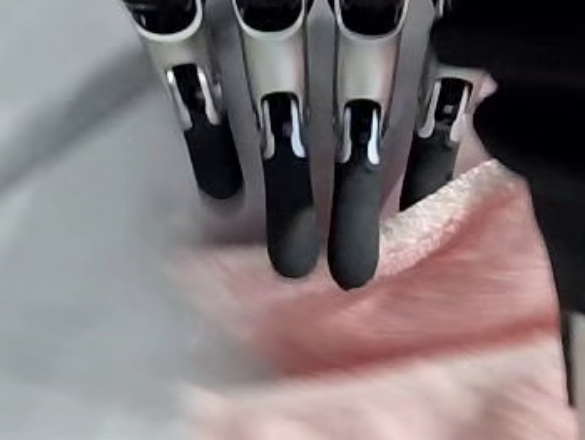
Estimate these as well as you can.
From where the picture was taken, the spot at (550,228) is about 70 millimetres away.
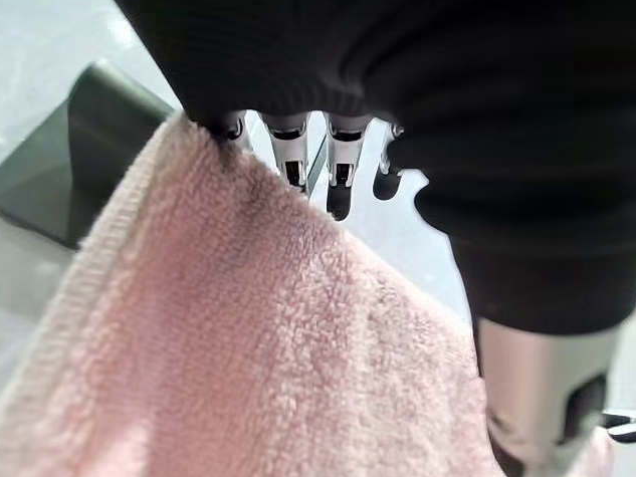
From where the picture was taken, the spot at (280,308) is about 130 millimetres away.
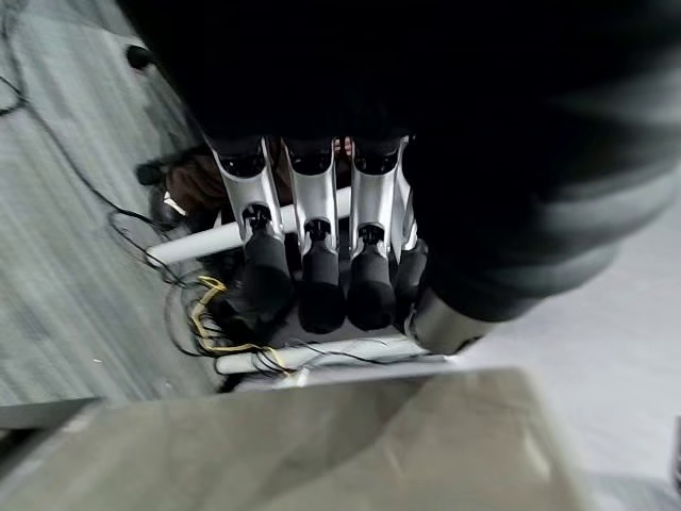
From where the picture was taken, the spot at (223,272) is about 1004 millimetres away.
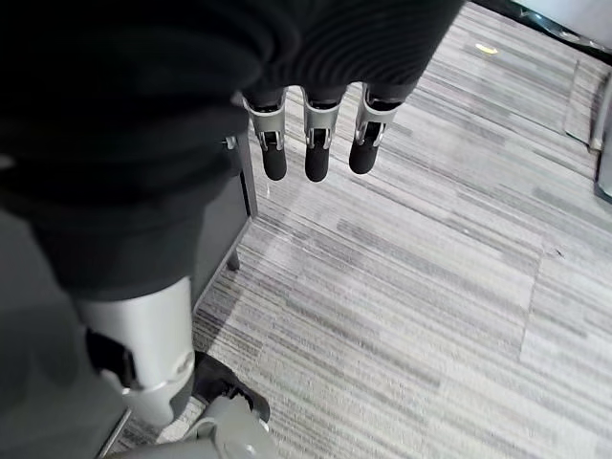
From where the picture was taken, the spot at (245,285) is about 625 millimetres away.
